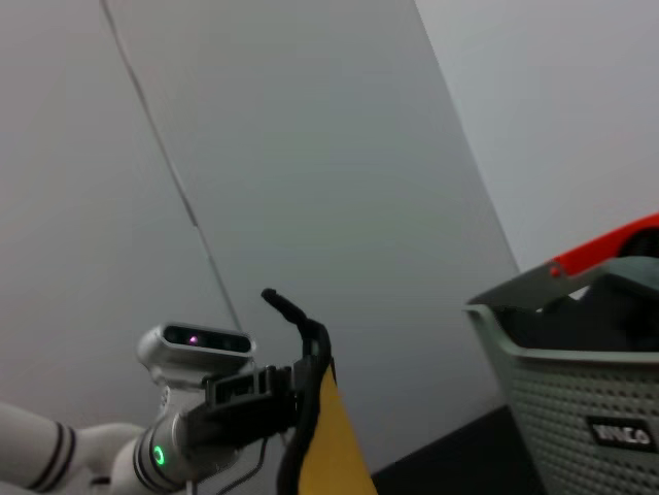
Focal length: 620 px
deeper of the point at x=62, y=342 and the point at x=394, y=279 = the point at x=394, y=279
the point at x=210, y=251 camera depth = 77 centimeters
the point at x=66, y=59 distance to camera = 74 centimeters
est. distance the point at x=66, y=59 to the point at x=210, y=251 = 28 centimeters
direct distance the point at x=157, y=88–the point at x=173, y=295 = 25 centimeters
